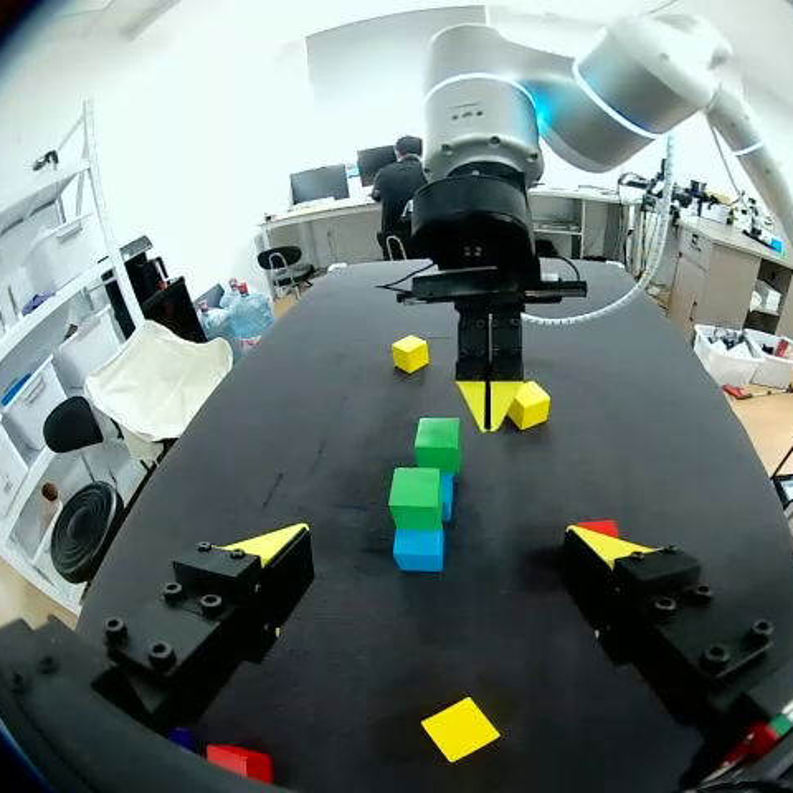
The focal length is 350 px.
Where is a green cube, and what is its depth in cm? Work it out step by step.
Location: (417, 486)
Edges: (415, 468), (415, 529)
Apparent size = 529 - 468 = 61 px
Physical size ≈ 4.0 cm
Distance from the camera = focal length × physical size / apparent size = 350 × 4.0 / 61 = 23.0 cm
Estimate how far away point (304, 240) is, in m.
2.926
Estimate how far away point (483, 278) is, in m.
0.225
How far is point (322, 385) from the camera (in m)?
0.408
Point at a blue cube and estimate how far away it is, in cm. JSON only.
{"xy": [417, 549], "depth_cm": 21.0}
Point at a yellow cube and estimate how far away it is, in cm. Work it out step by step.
Location: (531, 403)
Edges: (515, 422), (545, 391)
Apparent size = √((545 - 515)² + (422 - 391)²) = 43 px
Physical size ≈ 4.0 cm
Distance from the camera = focal length × physical size / apparent size = 350 × 4.0 / 43 = 32.6 cm
